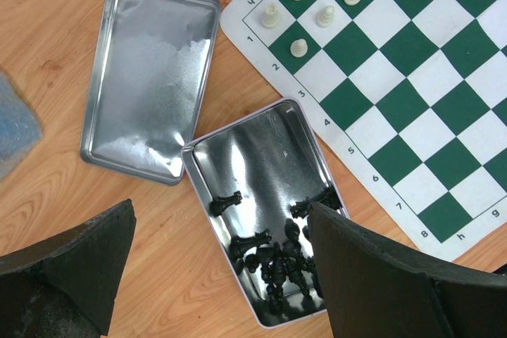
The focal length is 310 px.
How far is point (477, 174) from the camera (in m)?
0.29
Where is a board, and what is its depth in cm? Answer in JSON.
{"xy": [401, 81], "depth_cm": 28.6}
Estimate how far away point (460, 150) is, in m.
0.29
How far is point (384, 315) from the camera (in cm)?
8.0
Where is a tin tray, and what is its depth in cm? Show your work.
Pixel: (157, 36)
Endpoints: (91, 73), (202, 94)
Apparent span = √((202 - 91)² + (94 - 73)²) = 113 px
Real span ≈ 12.1 cm
Depth = focal length × real span / apparent span = 310 × 12.1 / 113 = 33.2 cm
